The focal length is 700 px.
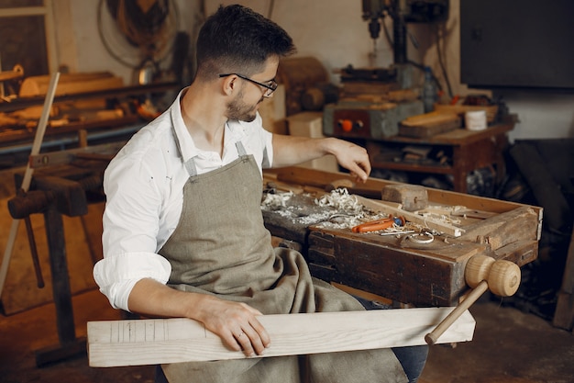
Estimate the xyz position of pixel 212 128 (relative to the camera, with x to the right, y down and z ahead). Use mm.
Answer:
(-255, -216, 2389)

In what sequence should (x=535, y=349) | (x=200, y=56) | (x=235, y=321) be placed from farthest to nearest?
(x=535, y=349), (x=200, y=56), (x=235, y=321)

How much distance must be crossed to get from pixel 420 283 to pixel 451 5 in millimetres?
3204

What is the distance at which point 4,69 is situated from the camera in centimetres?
593

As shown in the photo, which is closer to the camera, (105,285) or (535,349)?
(105,285)

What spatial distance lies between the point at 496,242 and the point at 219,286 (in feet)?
3.09

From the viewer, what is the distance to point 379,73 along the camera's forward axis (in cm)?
450

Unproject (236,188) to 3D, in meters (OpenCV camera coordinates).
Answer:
(-0.17, -0.01, 2.38)

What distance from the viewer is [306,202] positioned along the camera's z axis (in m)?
2.90

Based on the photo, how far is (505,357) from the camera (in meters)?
3.66

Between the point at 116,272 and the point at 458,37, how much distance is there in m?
3.60

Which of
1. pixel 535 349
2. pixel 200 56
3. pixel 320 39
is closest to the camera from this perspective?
pixel 200 56

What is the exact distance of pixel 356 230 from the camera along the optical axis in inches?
97.1

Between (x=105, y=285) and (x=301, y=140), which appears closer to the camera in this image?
(x=105, y=285)

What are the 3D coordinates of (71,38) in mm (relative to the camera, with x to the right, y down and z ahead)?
(-1889, -1345, 6152)

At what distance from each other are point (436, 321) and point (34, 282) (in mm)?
3167

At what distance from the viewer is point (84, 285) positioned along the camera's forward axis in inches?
187

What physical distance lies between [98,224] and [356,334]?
321 cm

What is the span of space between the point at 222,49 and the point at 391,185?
36.2 inches

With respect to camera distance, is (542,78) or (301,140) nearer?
(301,140)

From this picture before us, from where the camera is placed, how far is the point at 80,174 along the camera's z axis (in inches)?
146

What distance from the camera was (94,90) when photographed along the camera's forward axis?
5.56m

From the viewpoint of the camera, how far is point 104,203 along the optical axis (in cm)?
472
